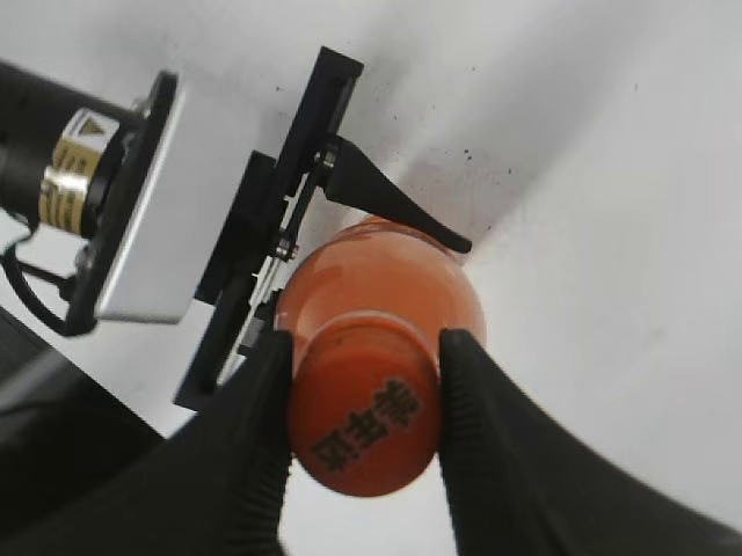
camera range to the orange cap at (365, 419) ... 102 mm.
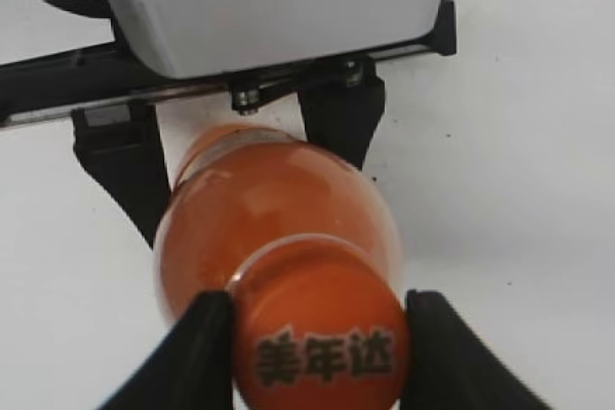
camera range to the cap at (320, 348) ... 108 mm.
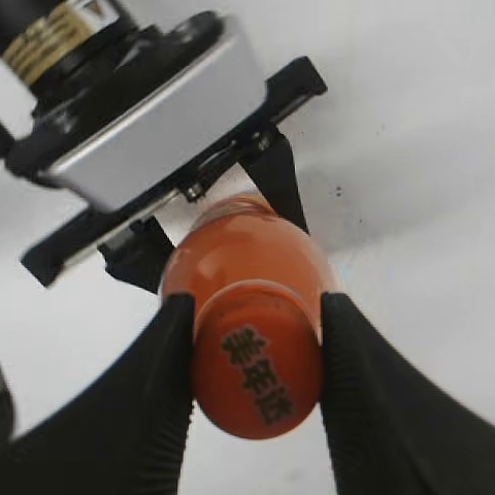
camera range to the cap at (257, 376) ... 108 mm.
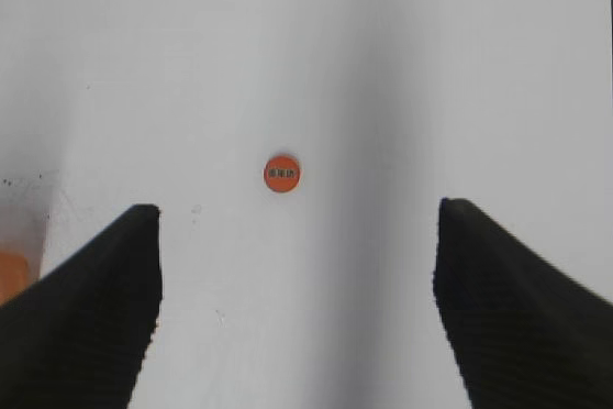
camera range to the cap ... 433 mm.
